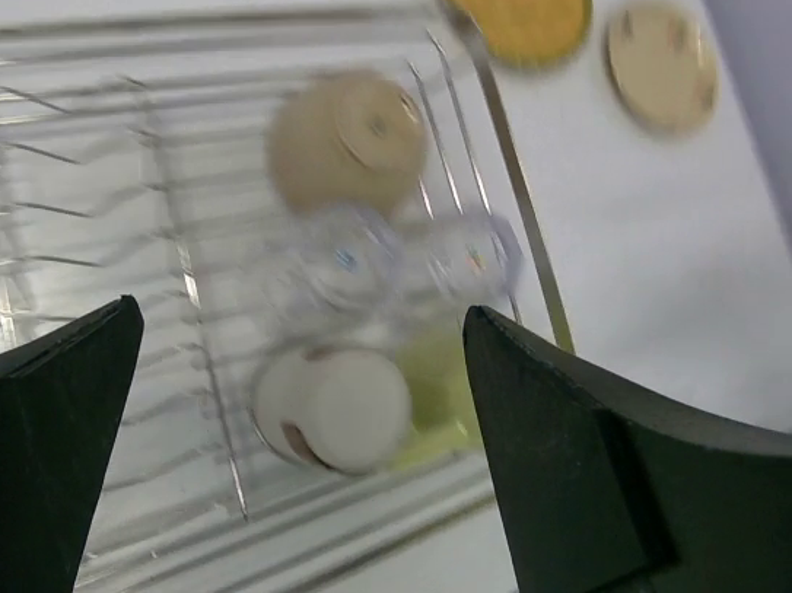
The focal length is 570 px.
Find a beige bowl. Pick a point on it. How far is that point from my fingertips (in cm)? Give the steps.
Where the fingertips would meet: at (300, 315), depth ≈ 14.9 cm
Beige bowl: at (346, 140), depth ≈ 35.8 cm
Ahead = object depth − fingertip depth = 35.8 − 14.9 = 20.9 cm
Right of the fingertips ≈ 2.0 cm
Down from the fingertips ≈ -8.4 cm
Total distance = √(ahead² + right² + down²) = √(20.9² + 2.0² + (-8.4)²) = 22.6 cm
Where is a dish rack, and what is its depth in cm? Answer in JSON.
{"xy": [54, 169], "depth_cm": 37.8}
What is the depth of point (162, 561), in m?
0.360
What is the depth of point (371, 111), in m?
0.368
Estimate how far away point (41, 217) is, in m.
0.370
